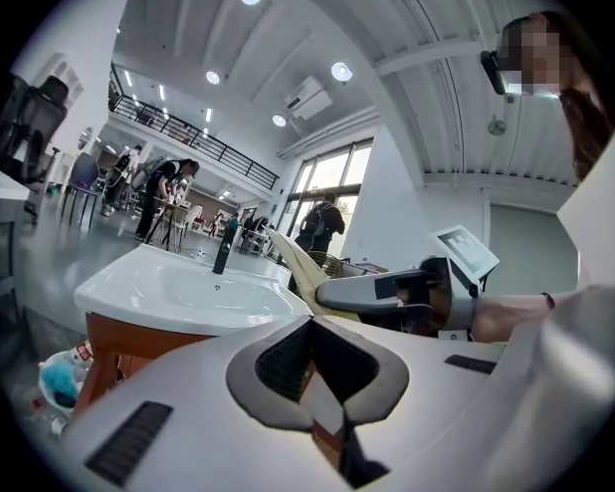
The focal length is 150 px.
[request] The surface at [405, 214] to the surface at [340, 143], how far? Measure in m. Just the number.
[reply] 3.52
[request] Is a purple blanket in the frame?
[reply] No
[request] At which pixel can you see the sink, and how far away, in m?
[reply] [189, 288], 0.41 metres
